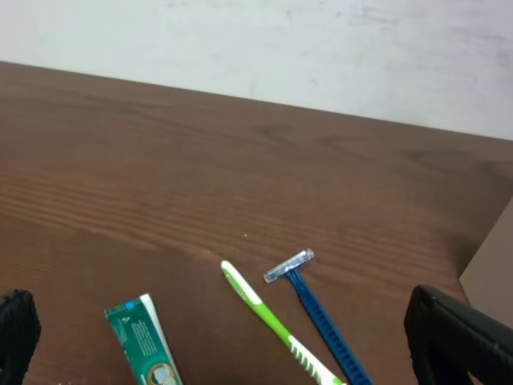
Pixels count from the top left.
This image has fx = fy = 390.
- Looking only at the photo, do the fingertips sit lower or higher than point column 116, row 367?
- higher
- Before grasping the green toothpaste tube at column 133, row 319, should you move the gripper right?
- no
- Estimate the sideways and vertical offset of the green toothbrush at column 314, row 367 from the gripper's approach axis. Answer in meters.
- right by 0.065 m / down by 0.148 m
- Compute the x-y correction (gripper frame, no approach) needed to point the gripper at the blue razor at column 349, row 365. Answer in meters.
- right by 0.090 m / down by 0.153 m
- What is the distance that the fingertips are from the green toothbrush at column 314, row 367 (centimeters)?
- 18.7 cm
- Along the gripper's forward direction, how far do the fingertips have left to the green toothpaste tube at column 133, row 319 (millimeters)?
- 121 mm
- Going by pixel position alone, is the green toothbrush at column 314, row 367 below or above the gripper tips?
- below
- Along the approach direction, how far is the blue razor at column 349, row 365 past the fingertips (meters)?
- 0.100 m
